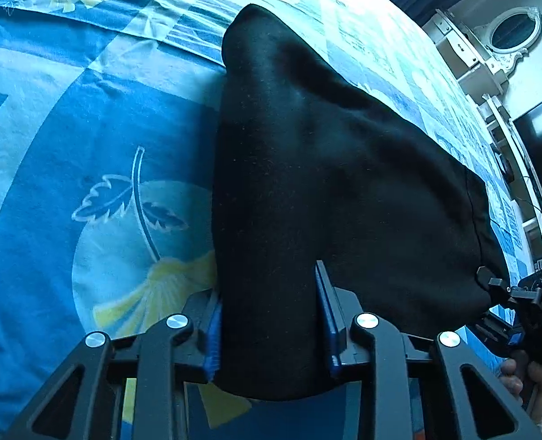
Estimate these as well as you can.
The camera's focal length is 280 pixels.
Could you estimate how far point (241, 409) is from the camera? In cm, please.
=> 12.3 cm.
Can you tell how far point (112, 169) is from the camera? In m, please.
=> 0.135 m.
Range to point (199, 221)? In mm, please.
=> 152 mm.
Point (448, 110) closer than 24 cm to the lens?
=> No.
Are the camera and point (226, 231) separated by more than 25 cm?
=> No.
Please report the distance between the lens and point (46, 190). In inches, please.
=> 4.4 in.
